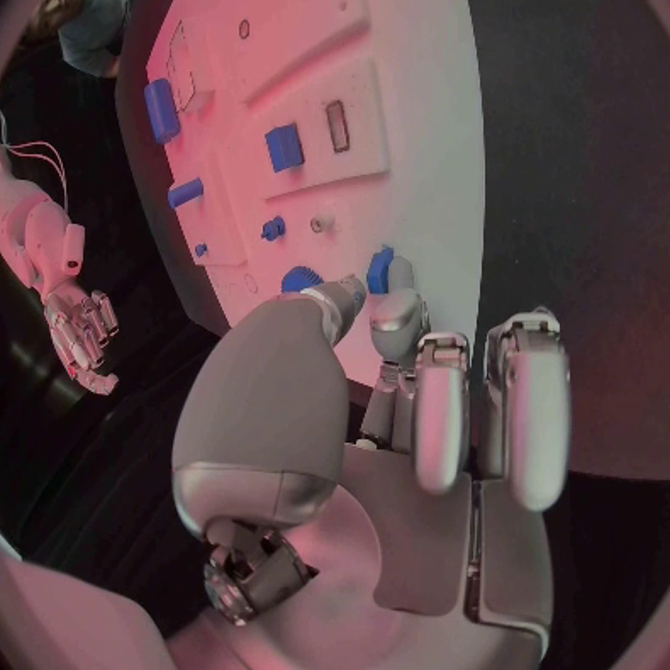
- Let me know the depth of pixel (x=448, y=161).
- 3.7 inches
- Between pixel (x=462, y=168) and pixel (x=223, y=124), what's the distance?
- 8.0 inches
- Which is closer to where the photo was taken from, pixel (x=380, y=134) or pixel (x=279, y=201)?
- Pixel (x=380, y=134)
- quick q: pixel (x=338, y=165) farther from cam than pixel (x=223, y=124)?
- No
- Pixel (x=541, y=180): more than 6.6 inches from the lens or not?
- No
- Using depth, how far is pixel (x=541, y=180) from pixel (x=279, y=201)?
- 7.2 inches
